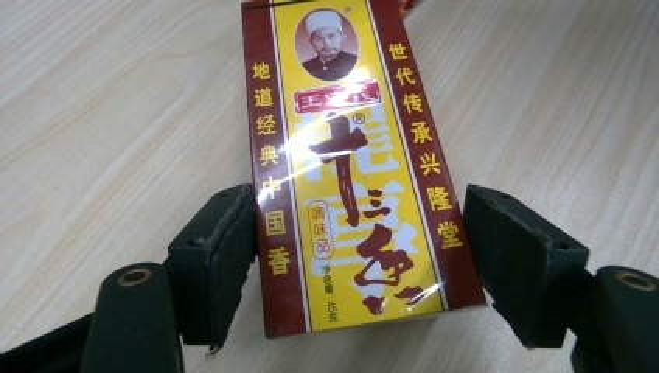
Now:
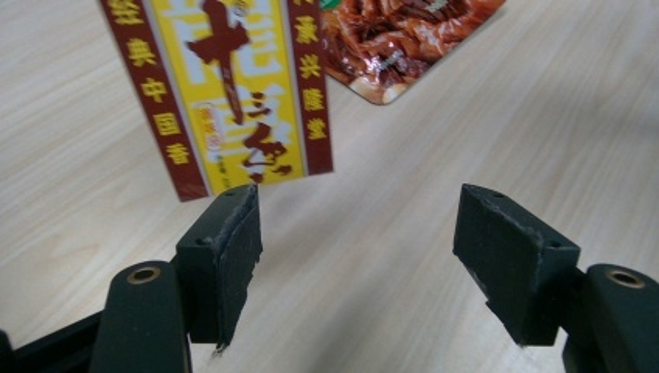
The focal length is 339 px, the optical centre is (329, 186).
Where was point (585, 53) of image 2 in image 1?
out of view
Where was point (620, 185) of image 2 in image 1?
out of view
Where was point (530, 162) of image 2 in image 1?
[578, 136]
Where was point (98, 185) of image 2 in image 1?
out of view
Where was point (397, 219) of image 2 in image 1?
hidden
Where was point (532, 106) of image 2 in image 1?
[579, 45]
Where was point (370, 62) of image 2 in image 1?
out of view
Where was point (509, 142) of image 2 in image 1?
[546, 105]
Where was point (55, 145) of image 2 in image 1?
out of view
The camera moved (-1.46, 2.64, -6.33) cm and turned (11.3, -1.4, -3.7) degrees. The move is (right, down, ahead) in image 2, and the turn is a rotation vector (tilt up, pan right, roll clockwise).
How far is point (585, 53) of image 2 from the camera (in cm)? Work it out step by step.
Match in image 1: out of view, so can't triangulate
Estimated depth ≈ 24.0 cm
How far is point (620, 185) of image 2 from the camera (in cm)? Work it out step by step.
Match in image 1: out of view, so can't triangulate
Estimated depth ≈ 18.1 cm
